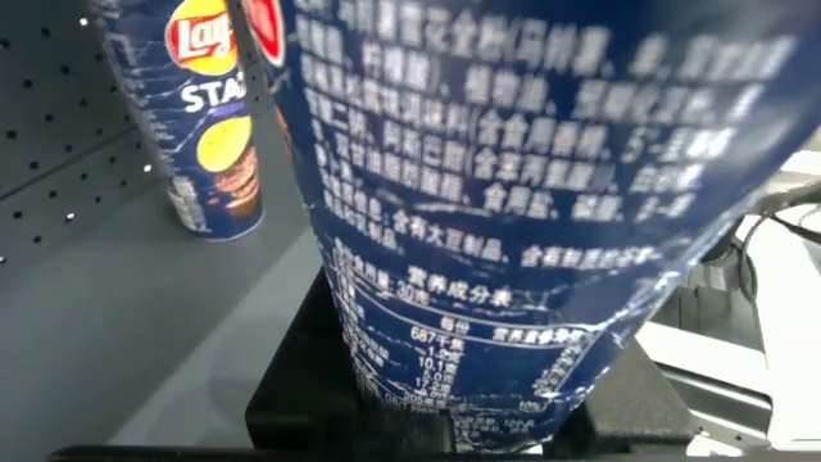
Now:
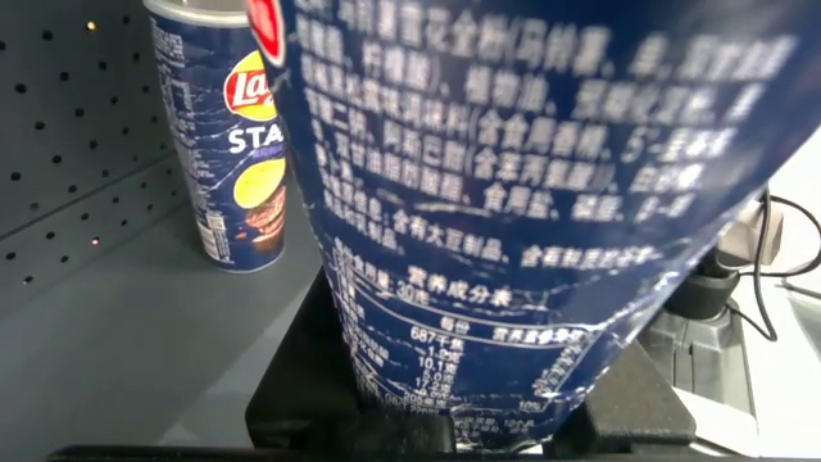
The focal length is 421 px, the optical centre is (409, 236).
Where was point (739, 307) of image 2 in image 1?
[744, 246]
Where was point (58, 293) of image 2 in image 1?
[34, 274]
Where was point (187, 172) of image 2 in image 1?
[147, 138]
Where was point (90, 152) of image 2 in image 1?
[47, 125]
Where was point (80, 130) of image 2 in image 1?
[32, 103]
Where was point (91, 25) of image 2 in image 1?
out of view
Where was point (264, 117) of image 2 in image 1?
[218, 71]
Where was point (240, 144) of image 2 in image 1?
[196, 102]
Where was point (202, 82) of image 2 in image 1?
[141, 34]
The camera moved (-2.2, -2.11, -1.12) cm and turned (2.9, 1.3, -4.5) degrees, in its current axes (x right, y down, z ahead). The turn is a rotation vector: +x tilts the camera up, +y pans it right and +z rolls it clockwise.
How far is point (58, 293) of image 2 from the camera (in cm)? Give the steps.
Same point in image 1: (34, 274)
Lens distortion: small
With the camera's turn undone = (34, 274) rotated by (-2.9, -1.3, 4.5) degrees = (12, 266)
Parallax in x = 12 - 58 = -46 px
Pixels from centre = 12 - 409 = -397 px
Depth = (focal length * move right - pixels from centre * move ahead) / parallax = (421 * (-2.2) - (-397) * (-1.12)) / (-46) = (-926.2 - 444.64) / (-46) = -1370.84 / (-46) = 29.8 cm
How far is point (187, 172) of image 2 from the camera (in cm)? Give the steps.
Same point in image 1: (147, 138)
Lens distortion: small
With the camera's turn undone = (147, 138) rotated by (-2.9, -1.3, 4.5) degrees = (144, 138)
Parallax in x = 144 - 187 = -43 px
Pixels from centre = 144 - 409 = -265 px
Depth = (focal length * move right - pixels from centre * move ahead) / parallax = (421 * (-2.2) - (-265) * (-1.12)) / (-43) = (-926.2 - 296.8) / (-43) = -1223 / (-43) = 28.4 cm
